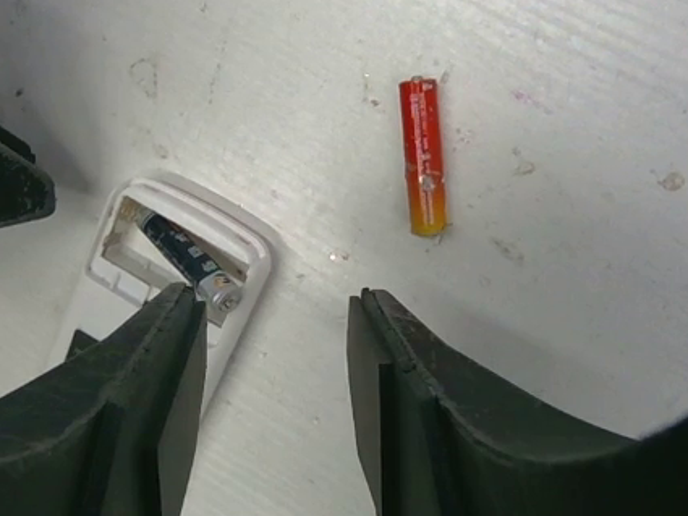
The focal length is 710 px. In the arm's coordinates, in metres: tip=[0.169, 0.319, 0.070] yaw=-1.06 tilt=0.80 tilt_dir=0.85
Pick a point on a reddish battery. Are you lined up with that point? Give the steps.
Reddish battery: at (429, 222)
Where the gripper would land if lowered straight down: (348, 248)
Gap right in the picture ~ 0.025 m
Gap up in the picture ~ 0.010 m
Picture right, in the arm's axes = (cos(yaw), sin(yaw)) = (cos(-1.06), sin(-1.06)) = (0.489, -0.872)
Picture up, in the arm's axes = (-sin(yaw), cos(yaw)) = (0.872, 0.489)
Move = gap right * picture right + gap up * picture up = 0.025 * (0.489, -0.872) + 0.010 * (0.872, 0.489) = (0.021, -0.017) m
Goal = tip + move = (0.169, 0.319) + (0.021, -0.017) = (0.190, 0.302) m
Length of the move = sqrt(0.021**2 + (-0.017)**2) = 0.027 m
Lined up (within 0.02 m)? 0.027 >= 0.02, so no
